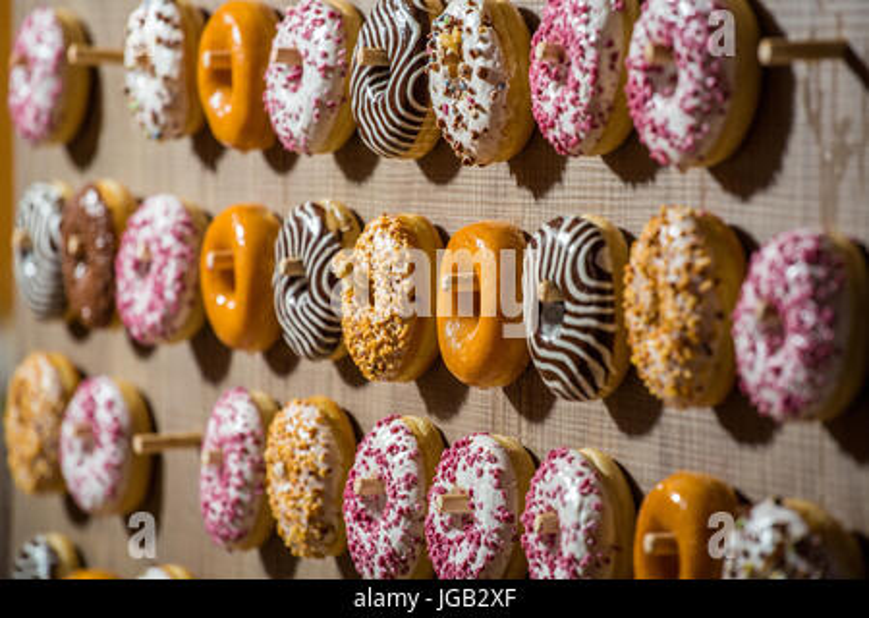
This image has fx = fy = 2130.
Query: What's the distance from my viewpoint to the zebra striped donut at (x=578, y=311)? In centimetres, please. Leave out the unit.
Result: 101.6
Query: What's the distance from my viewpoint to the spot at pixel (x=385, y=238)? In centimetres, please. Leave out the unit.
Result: 111.9
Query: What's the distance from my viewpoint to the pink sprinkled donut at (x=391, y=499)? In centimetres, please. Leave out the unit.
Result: 112.9
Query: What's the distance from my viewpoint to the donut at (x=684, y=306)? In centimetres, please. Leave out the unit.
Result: 96.3
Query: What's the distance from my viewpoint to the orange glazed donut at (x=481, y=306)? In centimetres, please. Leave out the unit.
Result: 107.2
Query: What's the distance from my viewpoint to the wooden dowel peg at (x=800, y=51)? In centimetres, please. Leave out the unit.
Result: 92.4
